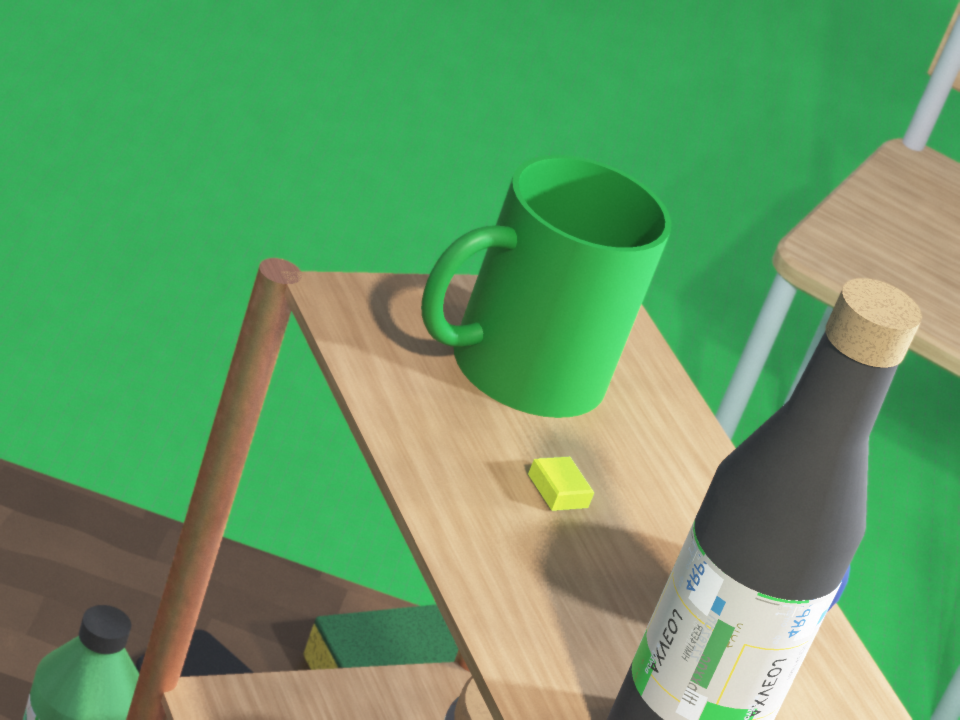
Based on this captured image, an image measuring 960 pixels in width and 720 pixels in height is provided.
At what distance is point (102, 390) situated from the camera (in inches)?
121.73

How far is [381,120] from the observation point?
12.449 ft

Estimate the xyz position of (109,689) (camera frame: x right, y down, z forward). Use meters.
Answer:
(-0.227, 0.202, 1.587)

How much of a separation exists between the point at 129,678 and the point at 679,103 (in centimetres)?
263.5

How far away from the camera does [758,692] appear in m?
0.989

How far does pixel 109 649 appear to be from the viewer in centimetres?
157.6

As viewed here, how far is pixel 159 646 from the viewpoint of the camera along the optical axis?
1373 mm

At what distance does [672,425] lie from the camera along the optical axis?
123.8cm

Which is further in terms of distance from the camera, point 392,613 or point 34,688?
point 392,613

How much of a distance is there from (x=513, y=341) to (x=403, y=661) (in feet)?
2.248

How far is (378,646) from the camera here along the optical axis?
6.046ft

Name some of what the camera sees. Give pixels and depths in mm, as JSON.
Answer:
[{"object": "mug", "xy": [552, 285], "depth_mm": 1172}]

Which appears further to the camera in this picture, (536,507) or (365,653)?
(365,653)

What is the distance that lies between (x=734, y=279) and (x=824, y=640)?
260.4 cm

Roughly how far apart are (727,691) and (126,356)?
2239 millimetres

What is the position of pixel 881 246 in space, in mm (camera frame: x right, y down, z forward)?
(459, -130, 2961)

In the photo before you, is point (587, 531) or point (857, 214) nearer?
point (587, 531)

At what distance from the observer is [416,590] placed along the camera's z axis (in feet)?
9.725
